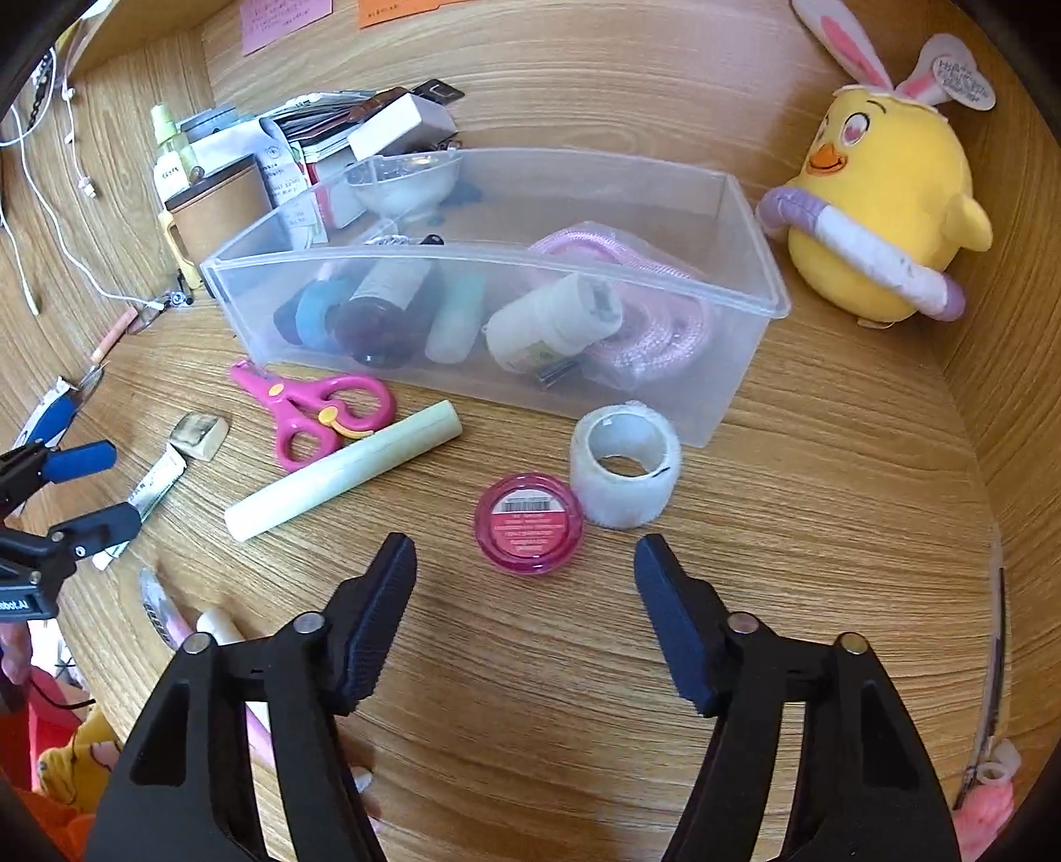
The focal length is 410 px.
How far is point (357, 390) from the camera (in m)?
0.193
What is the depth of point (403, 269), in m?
0.129
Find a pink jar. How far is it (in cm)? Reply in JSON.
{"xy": [529, 522], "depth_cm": 13.1}
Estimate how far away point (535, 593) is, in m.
0.127
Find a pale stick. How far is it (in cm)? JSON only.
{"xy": [345, 475], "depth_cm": 14.7}
